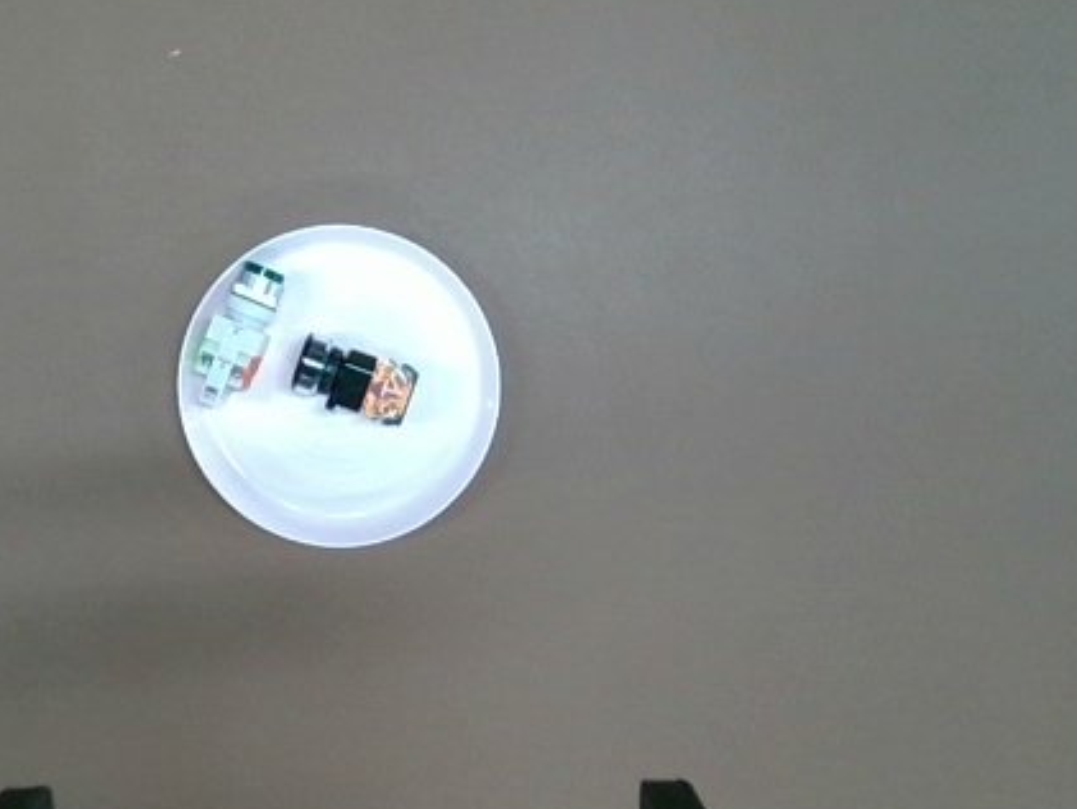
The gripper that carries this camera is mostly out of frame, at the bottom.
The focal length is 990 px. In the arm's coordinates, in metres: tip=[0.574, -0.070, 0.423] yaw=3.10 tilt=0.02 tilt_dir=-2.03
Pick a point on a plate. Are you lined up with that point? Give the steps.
Plate: at (331, 477)
Spot straight below the gripper: (381, 474)
Offset right in the picture ≈ -0.029 m
Offset up in the picture ≈ -0.001 m
Picture right, in the arm's axes = (cos(yaw), sin(yaw)) = (cos(3.10), sin(3.10)) = (-0.999, 0.042)
Picture up, in the arm's axes = (-sin(yaw), cos(yaw)) = (-0.042, -0.999)
Move = offset right · picture right + offset up · picture up = -0.029 · (-0.999, 0.042) + (-0.001) · (-0.042, -0.999) = (0.029, 0.000) m
Target = tip + move = (0.574, -0.070) + (0.029, 0.000) = (0.603, -0.070) m
Length of the move = √(0.029² + 0.000²) = 0.029 m
Lined up (within 0.02 m)? 0.029 ≥ 0.02, so no
